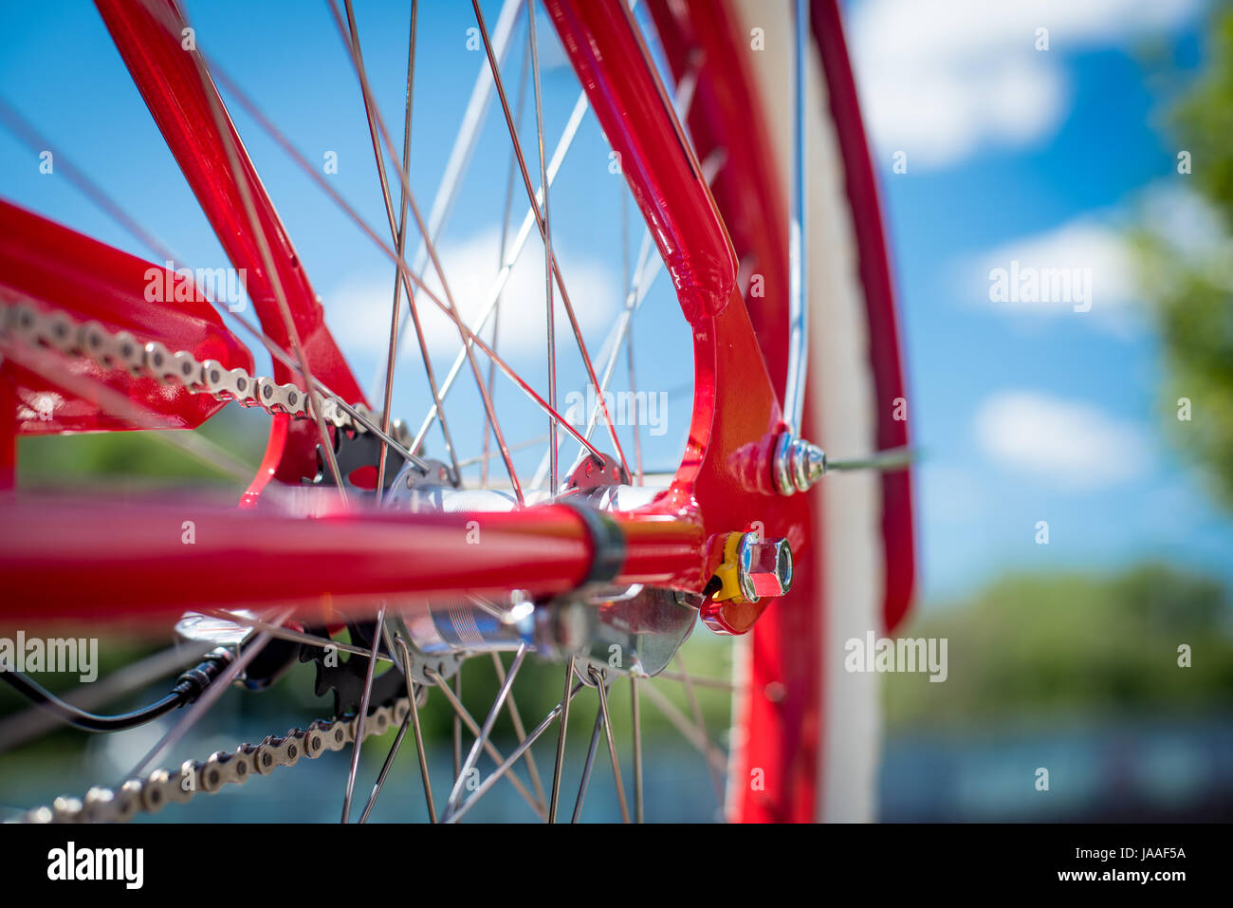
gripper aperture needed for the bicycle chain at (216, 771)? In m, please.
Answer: 0.010 m
